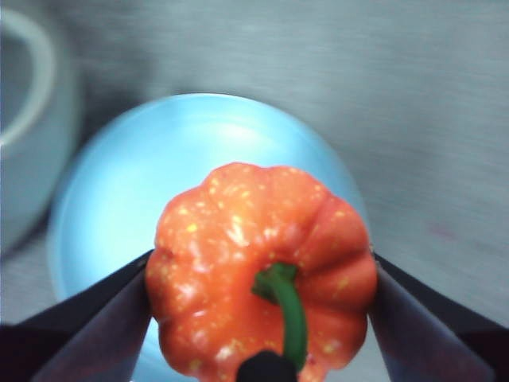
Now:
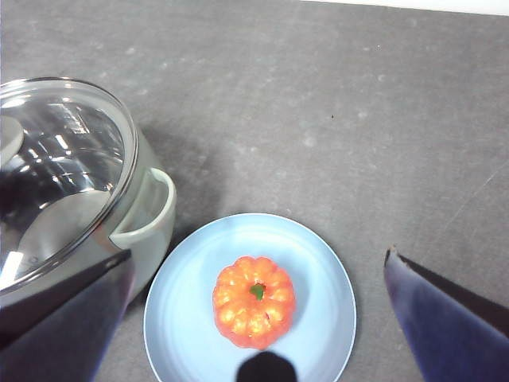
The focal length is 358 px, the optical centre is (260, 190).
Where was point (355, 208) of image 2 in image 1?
[355, 85]
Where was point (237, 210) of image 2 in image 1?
[182, 86]
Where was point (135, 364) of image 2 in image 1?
hidden
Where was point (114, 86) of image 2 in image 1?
out of view
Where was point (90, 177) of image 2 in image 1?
out of view
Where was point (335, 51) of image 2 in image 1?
out of view
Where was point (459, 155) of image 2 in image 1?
[494, 12]
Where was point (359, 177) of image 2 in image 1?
[362, 37]
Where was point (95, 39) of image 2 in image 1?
out of view
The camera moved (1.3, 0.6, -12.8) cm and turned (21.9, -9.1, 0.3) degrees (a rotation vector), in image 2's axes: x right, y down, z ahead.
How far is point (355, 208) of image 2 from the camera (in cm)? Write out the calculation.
Same point in image 1: (355, 85)
Lens distortion: small
With the camera's turn undone = (355, 85) rotated by (-21.9, 9.1, -0.3) degrees = (415, 223)
Shift in x = 415 − 355 = 60 px
Pixels from centre = 415 − 260 = 155 px
Depth = (focal length × move right − pixels from centre × move ahead) ÷ shift = (358 × 1.3 − 155 × (-12.8)) ÷ 60 = (465.4 − (-1984)) ÷ 60 = 2449.4 ÷ 60 = 40.8 cm
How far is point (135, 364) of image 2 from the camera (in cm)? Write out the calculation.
Same point in image 1: hidden, so can't triangulate
Depth by eye ≈ 34.0 cm
